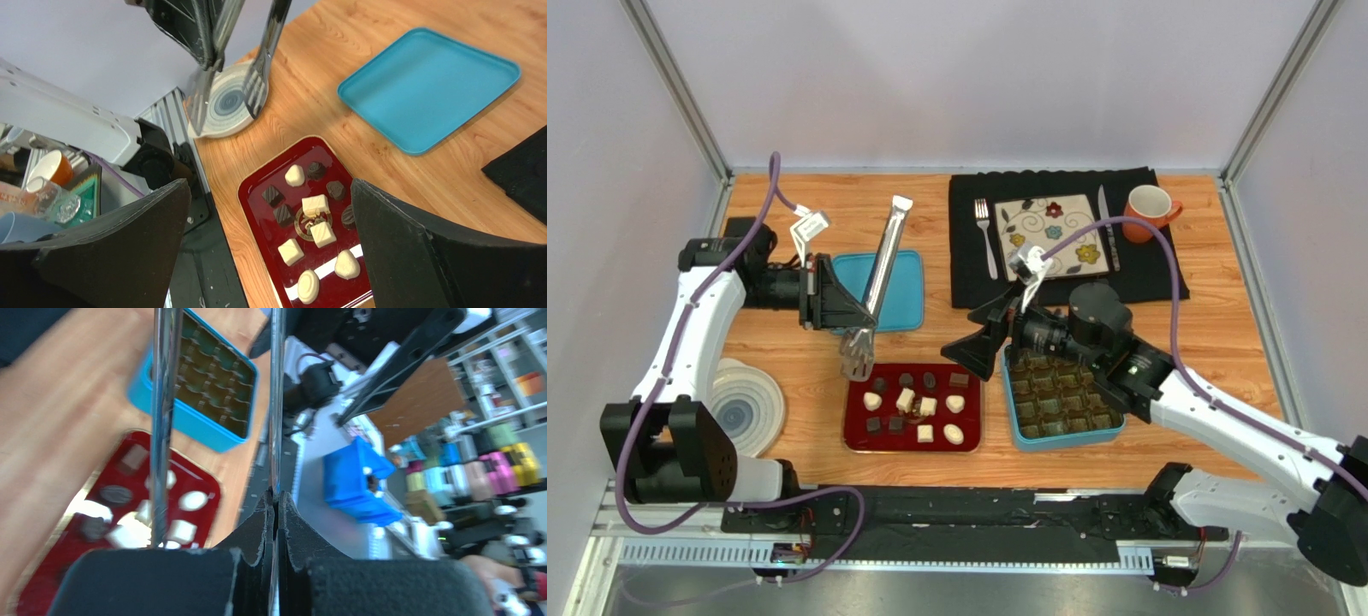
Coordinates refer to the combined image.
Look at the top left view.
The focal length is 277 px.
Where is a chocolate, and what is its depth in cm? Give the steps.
Position in the image: (323, 234)
Endpoints: (318, 223), (327, 244)
Span in the image = sqrt((327 - 318)^2 + (244 - 223)^2) = 23 px
Real span ≈ 2.8 cm
Depth = focal length * real span / span in the image = 277 * 2.8 / 23 = 33.7 cm
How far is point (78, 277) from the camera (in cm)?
6.4
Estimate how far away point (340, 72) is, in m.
0.506
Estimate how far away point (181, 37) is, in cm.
22.5
